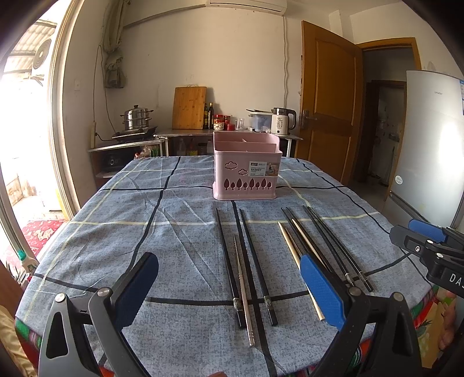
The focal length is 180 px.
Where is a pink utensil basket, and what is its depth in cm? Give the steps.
Location: (247, 159)
Opposite edges: (214, 165), (279, 166)
Size in pixels = sqrt((279 - 214)**2 + (166 - 165)**2) = 65 px
True size ~ 14.0 cm
Distance from the camera = focal length * true size / size in pixels = 180 * 14.0 / 65 = 38.8 cm
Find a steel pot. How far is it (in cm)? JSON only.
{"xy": [137, 118], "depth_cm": 125.2}
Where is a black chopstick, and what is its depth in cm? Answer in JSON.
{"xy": [268, 302], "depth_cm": 17.9}
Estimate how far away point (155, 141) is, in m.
1.215
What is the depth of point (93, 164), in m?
1.236
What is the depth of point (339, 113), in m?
1.353
